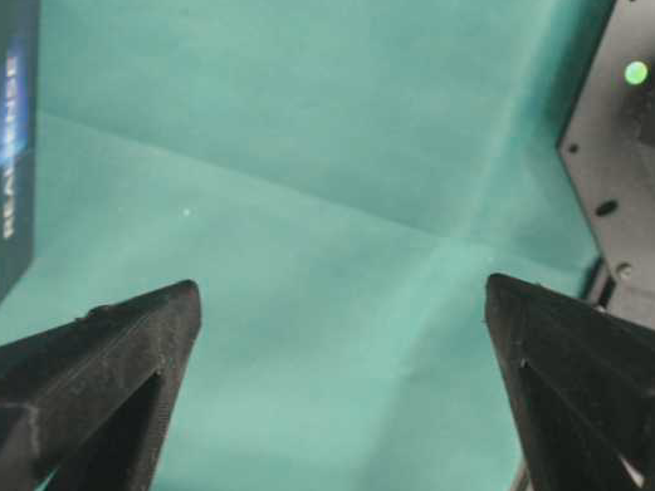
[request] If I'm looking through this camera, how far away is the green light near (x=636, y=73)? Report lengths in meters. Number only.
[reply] 0.405
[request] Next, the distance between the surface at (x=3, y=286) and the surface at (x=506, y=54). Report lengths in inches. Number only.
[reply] 10.7
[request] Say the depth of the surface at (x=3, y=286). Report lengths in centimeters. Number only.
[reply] 37.9
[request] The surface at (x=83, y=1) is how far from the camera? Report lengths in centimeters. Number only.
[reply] 39.6
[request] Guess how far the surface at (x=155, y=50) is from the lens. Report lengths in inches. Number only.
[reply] 16.0
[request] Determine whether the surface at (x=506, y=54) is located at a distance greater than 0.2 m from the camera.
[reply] yes
